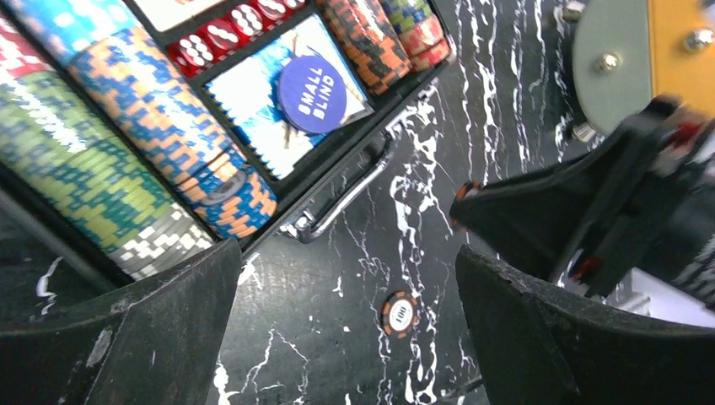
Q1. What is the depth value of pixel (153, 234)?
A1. About 16.6 centimeters.

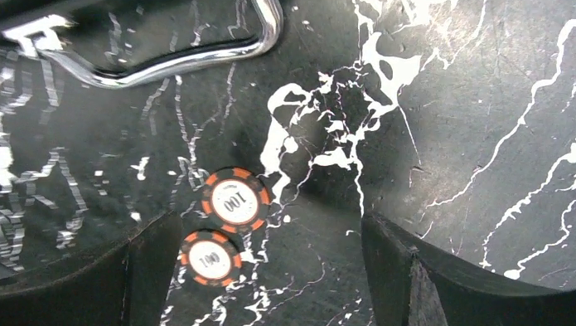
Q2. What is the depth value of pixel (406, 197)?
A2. About 18.5 centimeters.

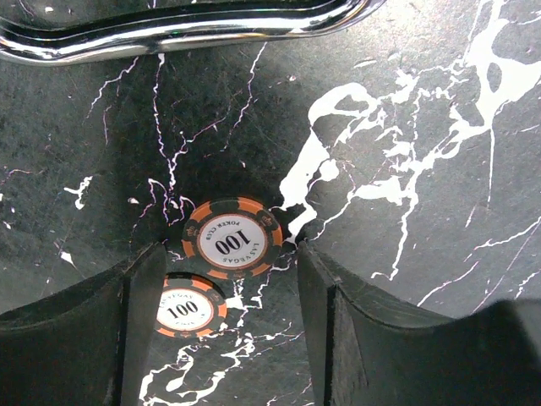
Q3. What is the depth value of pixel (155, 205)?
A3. About 13.8 centimeters.

